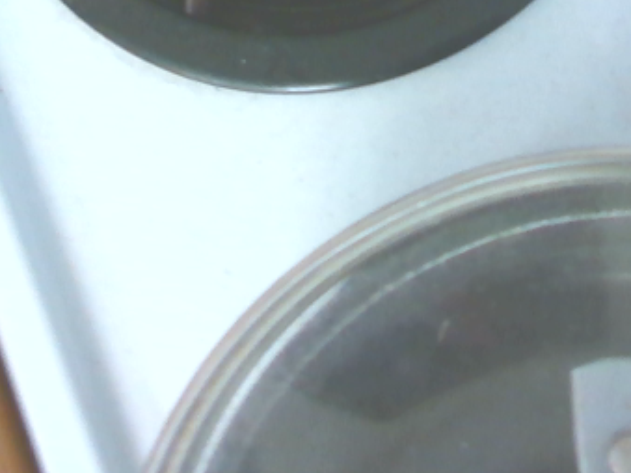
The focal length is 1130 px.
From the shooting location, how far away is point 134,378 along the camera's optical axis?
0.302m

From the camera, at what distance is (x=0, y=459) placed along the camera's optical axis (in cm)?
29.6

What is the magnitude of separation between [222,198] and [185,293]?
27 mm

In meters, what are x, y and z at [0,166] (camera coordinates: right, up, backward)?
(-0.083, 0.019, -0.307)

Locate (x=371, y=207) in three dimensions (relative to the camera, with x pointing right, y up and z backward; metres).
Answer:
(0.014, 0.007, -0.293)

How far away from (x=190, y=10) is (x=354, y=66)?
46mm

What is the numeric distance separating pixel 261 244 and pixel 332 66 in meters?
0.050

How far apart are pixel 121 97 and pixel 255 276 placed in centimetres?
6.0

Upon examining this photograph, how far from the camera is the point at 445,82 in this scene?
29.0 cm

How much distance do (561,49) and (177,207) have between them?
10.9cm

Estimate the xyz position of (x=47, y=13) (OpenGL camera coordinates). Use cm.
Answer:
(-7.2, 6.0, -30.9)

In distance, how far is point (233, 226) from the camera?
29.9cm

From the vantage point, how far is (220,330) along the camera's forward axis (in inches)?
11.76

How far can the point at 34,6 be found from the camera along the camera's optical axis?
310 mm

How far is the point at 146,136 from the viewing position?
11.96 inches

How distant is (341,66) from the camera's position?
0.960ft

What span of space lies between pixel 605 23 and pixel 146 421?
0.516 feet

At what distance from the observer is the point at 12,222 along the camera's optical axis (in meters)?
0.306
